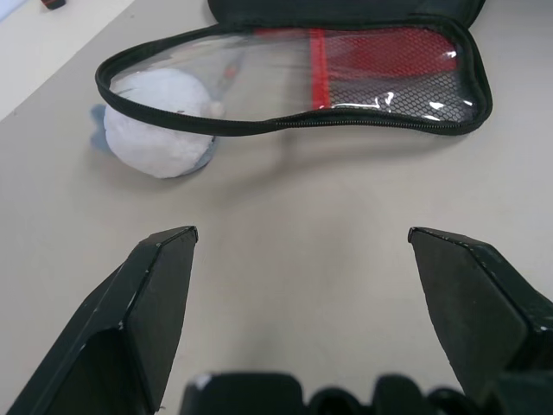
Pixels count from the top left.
range to the spot at (396, 22) ... 10.5 inches
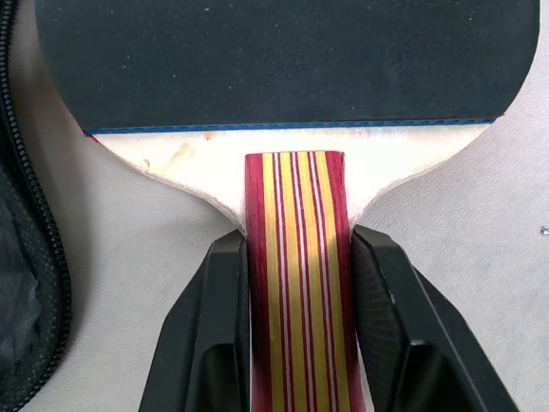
range to the table tennis paddle at (283, 55) ... 3.9 inches
